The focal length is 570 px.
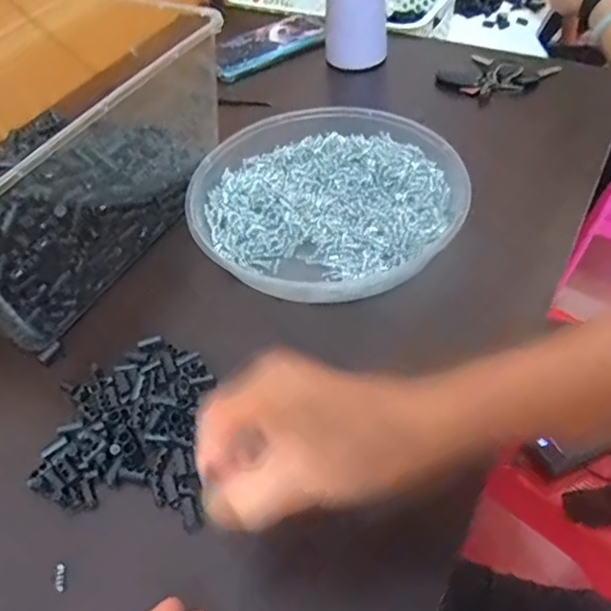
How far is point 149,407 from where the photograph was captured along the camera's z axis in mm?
379

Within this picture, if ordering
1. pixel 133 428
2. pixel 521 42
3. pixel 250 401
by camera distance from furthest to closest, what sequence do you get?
pixel 521 42
pixel 133 428
pixel 250 401

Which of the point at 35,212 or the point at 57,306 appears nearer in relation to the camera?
the point at 35,212

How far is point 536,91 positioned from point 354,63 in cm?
21.1

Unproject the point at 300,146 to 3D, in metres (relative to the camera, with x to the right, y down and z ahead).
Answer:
(-0.005, -0.156, 0.555)

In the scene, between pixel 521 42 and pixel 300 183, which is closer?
pixel 300 183

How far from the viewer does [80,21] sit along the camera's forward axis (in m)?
0.68

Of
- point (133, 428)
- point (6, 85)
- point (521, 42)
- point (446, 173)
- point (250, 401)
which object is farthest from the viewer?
point (521, 42)

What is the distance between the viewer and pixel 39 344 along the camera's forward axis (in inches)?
16.74

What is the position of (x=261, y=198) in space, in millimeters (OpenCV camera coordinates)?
(-40, -98, 519)

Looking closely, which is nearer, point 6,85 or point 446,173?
point 446,173

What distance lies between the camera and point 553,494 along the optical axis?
60.9 centimetres

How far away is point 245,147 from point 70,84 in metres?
0.29

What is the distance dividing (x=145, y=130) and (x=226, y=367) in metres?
0.25

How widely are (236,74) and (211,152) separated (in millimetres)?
204

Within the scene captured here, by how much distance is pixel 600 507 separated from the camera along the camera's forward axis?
59.2 cm

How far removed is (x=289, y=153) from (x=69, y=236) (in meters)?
0.23

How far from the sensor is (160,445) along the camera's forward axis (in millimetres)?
364

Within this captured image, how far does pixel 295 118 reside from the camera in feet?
1.83

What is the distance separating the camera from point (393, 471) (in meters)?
0.24

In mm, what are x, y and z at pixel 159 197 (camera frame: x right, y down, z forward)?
(-126, -93, 487)

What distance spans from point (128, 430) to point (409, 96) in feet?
1.69

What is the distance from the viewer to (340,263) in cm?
46.2
